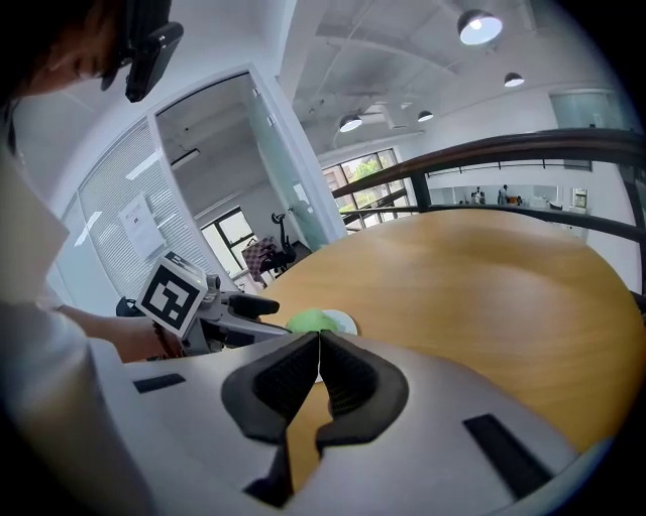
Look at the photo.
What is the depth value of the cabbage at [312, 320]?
About 23.9 cm.
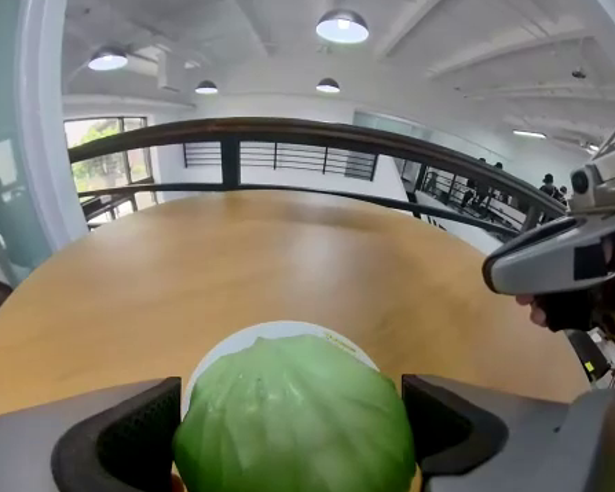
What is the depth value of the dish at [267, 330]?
About 17.7 cm.
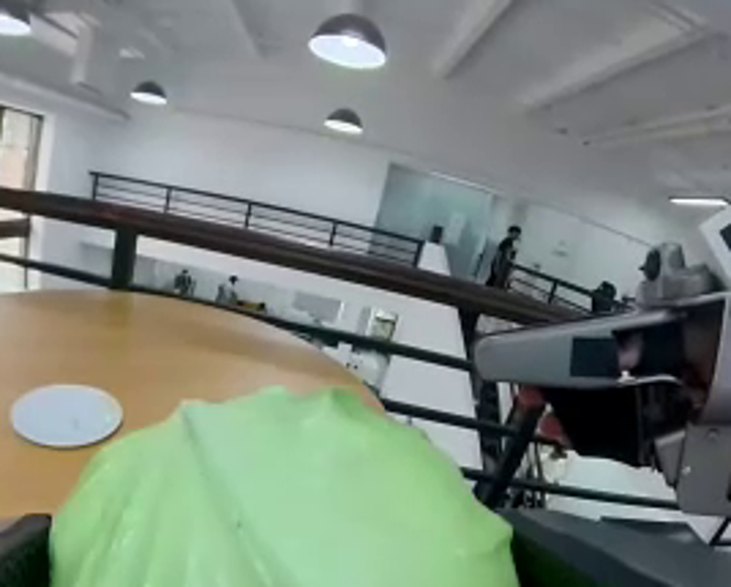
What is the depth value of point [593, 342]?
About 19.8 cm.
